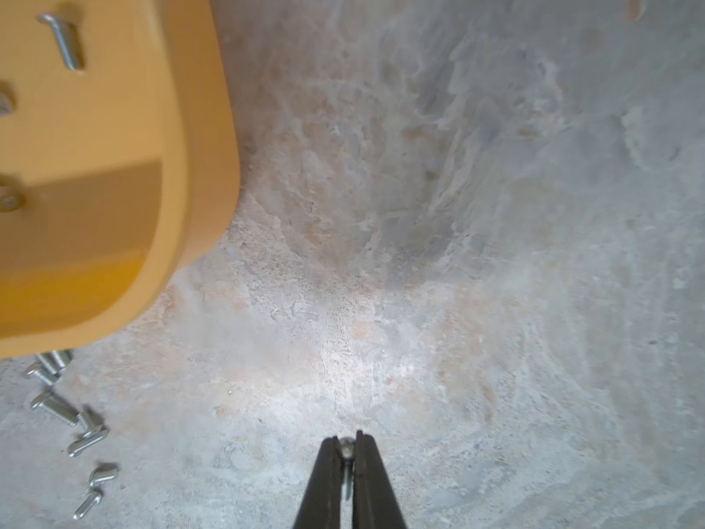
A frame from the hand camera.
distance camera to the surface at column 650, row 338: 6 inches
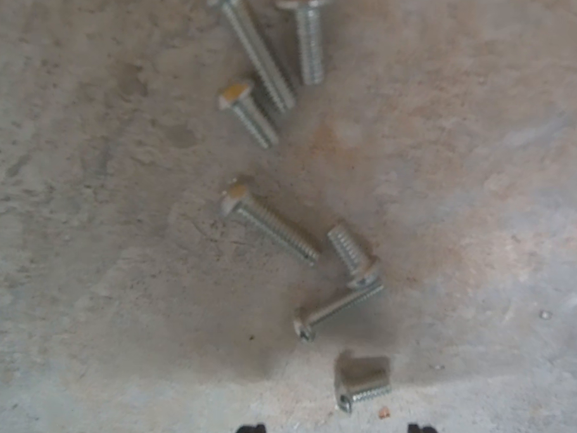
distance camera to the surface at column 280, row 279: 4 inches
